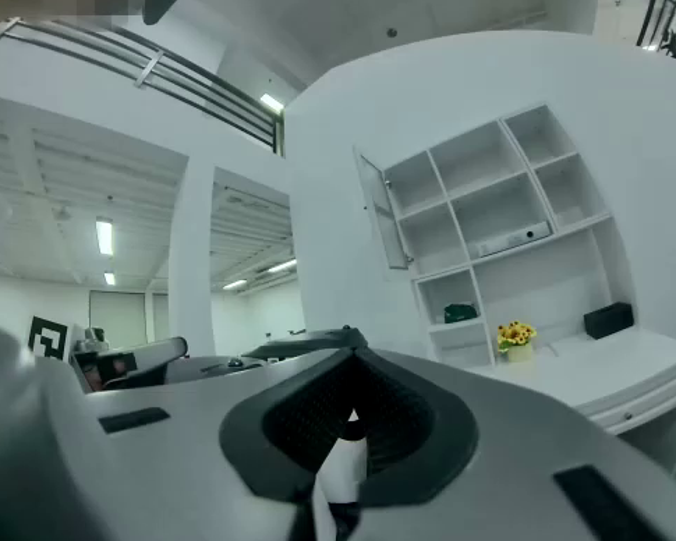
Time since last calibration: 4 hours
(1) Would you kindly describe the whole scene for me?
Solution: A gripper with dark jaws fills the foreground of a bright room with white walls. On the right, a white shelving unit stands above a desk that holds yellow flowers in a pot and a black box. On the left, openings lead to another area lit by ceiling lights, with a metal railing above.
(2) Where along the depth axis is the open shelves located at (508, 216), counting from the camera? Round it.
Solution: about 35 inches
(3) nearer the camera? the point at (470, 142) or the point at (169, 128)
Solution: the point at (470, 142)
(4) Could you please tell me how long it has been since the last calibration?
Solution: It has been 4 hours since the last calibration.
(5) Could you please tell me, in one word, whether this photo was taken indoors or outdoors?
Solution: Indoors
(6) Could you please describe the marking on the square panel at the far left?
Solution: It has a blocky black-and-white pattern, like a printed visual marker.
